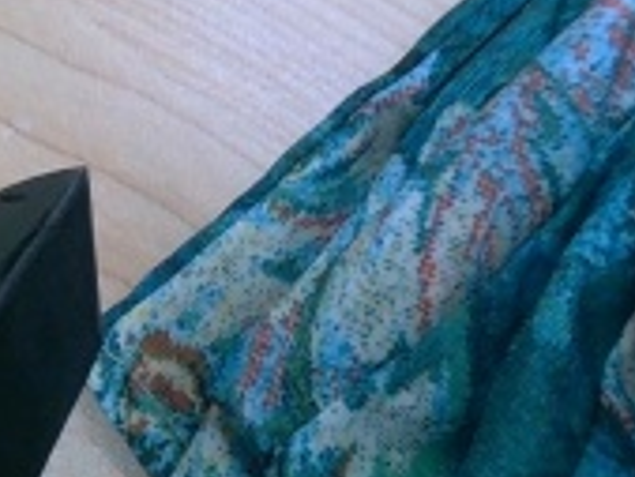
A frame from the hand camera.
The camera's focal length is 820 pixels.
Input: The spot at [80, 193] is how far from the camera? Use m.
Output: 0.093
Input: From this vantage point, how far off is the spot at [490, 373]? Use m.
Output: 0.101
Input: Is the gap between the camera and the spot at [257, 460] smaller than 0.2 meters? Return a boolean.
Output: True
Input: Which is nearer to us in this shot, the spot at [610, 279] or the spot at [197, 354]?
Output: spot at [610, 279]
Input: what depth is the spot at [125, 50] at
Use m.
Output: 0.149
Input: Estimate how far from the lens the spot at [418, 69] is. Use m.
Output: 0.131
